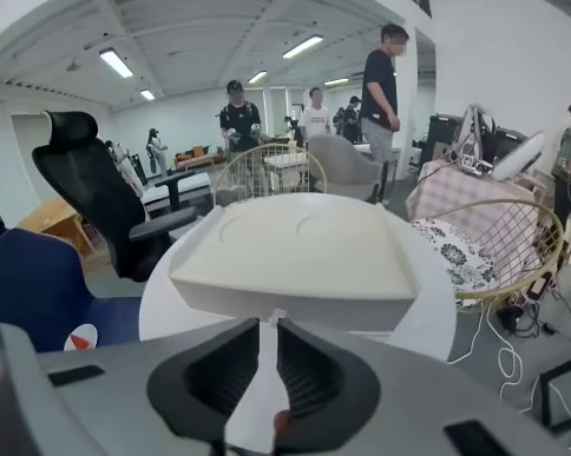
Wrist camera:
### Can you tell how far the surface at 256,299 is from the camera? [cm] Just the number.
15.7

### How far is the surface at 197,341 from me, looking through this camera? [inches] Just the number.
2.5

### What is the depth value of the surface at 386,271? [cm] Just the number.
14.6

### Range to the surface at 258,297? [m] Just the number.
0.154

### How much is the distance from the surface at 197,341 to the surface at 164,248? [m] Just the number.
0.600

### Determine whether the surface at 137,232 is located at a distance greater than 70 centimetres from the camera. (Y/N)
N.

